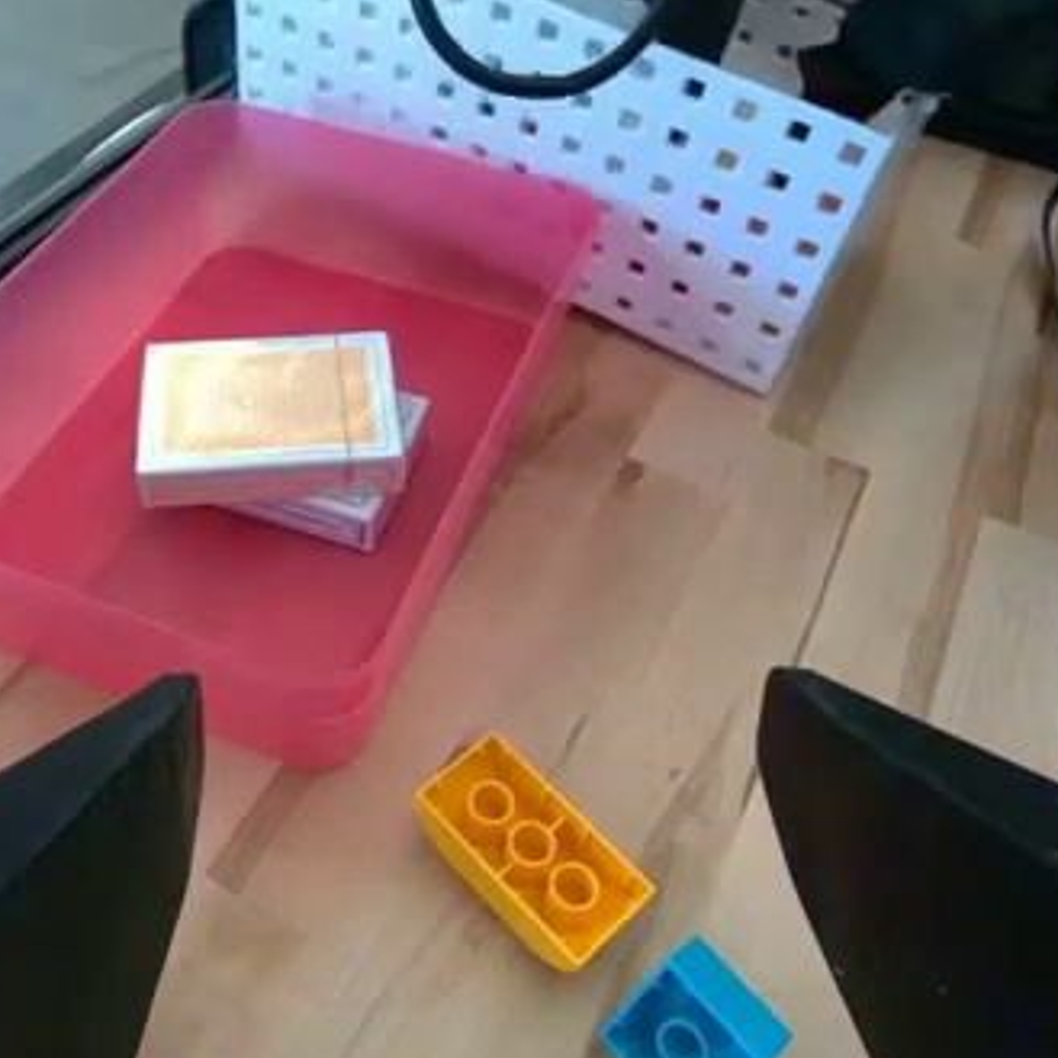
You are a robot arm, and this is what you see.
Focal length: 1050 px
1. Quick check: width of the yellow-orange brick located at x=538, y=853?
I'd put it at 3.8 cm.
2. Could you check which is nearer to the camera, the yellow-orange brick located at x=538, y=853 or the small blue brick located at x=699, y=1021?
I'd say the small blue brick.
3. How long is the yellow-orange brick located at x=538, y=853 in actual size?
Roughly 6.5 cm.
